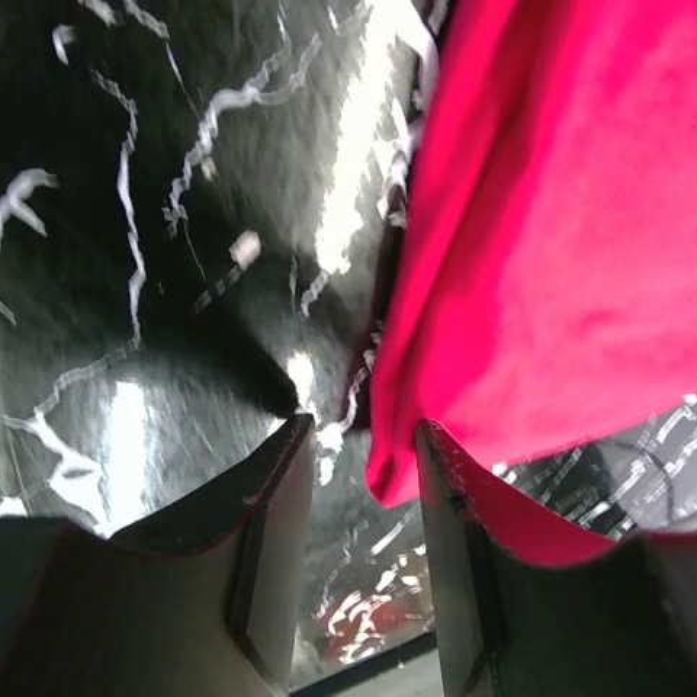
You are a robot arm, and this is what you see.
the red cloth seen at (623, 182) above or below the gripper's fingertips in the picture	above
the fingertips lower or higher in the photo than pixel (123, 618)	higher
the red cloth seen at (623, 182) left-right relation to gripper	right
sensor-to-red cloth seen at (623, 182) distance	5 inches
